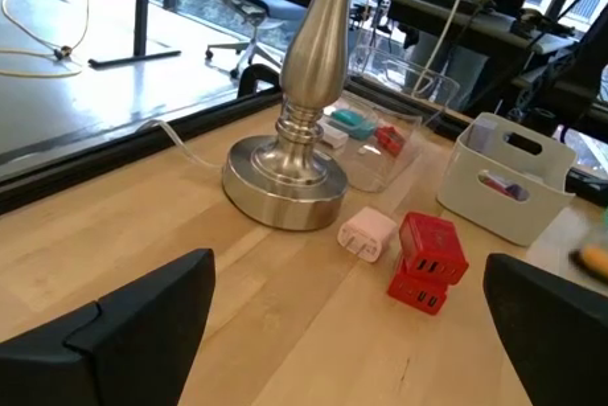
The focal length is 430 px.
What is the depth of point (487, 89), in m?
1.078
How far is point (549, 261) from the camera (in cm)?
49.2
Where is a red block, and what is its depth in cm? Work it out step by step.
Position in the image: (431, 247)
Edges: (401, 242), (464, 256)
Size in the image = √((464 − 401)² + (256 − 242)²) = 65 px
True size ≈ 5.3 cm
Distance from the camera = focal length × true size ÷ size in the image = 430 × 5.3 ÷ 65 = 35.1 cm
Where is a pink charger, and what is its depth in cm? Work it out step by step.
Position in the image: (366, 232)
Edges: (349, 221), (387, 245)
Size in the image = √((387 − 349)² + (245 − 221)²) = 45 px
True size ≈ 4.1 cm
Distance from the camera = focal length × true size ÷ size in the image = 430 × 4.1 ÷ 45 = 39.2 cm
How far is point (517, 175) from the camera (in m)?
0.459
